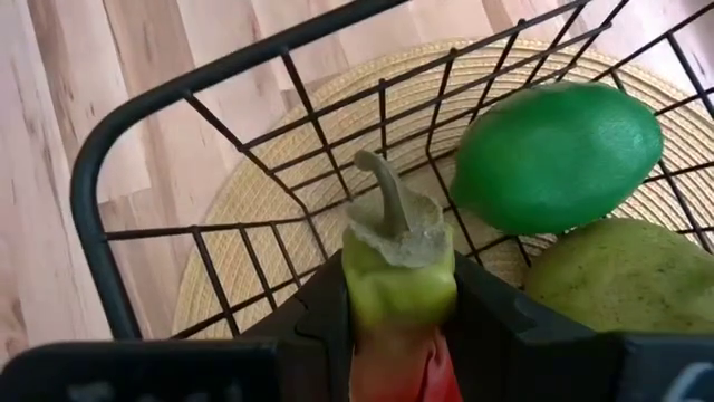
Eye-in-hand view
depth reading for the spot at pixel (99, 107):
21.3 centimetres
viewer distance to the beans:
no beans in this image
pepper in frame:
1
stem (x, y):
(385, 184)
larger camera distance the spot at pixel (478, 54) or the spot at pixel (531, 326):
the spot at pixel (478, 54)
